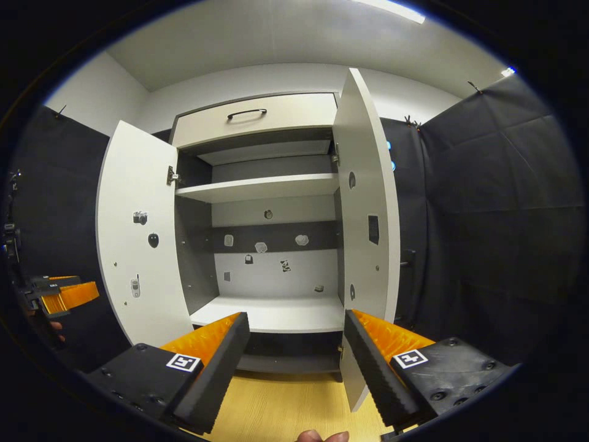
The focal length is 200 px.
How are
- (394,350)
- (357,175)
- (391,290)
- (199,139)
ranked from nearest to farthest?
(394,350) → (391,290) → (357,175) → (199,139)

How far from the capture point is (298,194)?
65.8cm

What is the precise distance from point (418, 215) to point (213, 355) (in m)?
1.108

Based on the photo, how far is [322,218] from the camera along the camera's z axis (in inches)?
28.47

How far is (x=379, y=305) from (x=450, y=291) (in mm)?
901

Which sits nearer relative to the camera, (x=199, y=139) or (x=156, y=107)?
(x=199, y=139)

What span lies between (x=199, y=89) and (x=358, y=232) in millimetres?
1448

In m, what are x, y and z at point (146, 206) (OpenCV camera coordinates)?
(-0.330, -0.039, 0.346)

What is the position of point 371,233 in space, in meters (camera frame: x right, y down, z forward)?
(0.100, 0.018, 0.240)

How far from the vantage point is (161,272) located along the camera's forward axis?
0.379 meters

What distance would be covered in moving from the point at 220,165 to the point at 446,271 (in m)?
1.200

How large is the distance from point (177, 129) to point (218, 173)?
293 millimetres

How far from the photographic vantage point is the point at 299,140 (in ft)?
1.721

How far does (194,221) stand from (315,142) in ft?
1.582

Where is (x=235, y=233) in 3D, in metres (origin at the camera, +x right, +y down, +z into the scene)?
(-0.226, 0.054, 0.724)

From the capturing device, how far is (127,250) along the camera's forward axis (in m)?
0.289

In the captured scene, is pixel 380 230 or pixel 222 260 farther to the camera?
pixel 222 260

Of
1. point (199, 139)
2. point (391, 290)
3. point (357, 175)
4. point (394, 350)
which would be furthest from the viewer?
point (199, 139)

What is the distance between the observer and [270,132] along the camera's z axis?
451mm

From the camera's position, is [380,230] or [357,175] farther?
[357,175]

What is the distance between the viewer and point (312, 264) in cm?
72.0

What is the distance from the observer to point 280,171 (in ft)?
2.350

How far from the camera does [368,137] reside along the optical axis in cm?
21.5
